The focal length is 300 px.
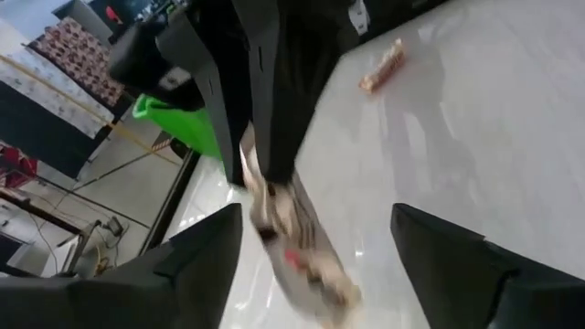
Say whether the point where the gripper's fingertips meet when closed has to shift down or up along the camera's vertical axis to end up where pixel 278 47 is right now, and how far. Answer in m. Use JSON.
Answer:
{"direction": "up", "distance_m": 0.063}

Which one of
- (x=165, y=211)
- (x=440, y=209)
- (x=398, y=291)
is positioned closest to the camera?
(x=398, y=291)

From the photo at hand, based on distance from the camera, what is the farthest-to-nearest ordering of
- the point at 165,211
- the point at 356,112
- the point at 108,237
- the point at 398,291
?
the point at 108,237 > the point at 165,211 > the point at 356,112 > the point at 398,291

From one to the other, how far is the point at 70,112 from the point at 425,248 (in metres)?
5.754

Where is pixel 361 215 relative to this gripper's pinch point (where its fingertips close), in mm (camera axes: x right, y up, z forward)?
(48, -23, 151)

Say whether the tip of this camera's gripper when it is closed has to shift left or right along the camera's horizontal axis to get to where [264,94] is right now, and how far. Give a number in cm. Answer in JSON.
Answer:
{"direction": "left", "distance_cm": 2.1}

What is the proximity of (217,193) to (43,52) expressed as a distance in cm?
624.5

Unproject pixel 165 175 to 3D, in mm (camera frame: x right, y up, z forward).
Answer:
(-1193, -68, 2733)

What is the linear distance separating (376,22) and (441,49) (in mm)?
131

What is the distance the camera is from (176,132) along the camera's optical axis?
40.5cm

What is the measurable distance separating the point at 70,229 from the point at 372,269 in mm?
3238

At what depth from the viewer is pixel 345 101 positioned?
15.08 inches

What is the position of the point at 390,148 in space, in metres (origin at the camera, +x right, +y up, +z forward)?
(0.094, 0.019, 0.290)

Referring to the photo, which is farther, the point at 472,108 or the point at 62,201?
the point at 62,201

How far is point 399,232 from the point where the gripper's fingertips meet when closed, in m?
0.027

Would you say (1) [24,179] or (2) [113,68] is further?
(1) [24,179]

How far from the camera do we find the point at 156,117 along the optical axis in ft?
1.264

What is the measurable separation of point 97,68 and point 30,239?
3.828 meters

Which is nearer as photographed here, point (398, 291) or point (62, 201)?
point (398, 291)

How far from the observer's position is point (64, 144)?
427.5cm

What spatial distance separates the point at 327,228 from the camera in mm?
273

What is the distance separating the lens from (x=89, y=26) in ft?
16.422

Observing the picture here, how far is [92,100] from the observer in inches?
198.66

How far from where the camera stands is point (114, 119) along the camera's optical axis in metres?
5.222

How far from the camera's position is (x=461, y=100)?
0.277 meters

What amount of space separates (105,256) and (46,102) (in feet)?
10.929

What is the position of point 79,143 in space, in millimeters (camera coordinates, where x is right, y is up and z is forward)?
(-3281, 375, 4480)
